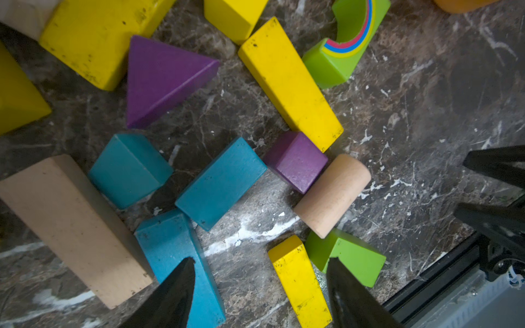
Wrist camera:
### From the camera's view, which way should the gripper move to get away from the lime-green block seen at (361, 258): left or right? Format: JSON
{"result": "left"}

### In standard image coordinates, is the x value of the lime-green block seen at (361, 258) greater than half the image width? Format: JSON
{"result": "yes"}

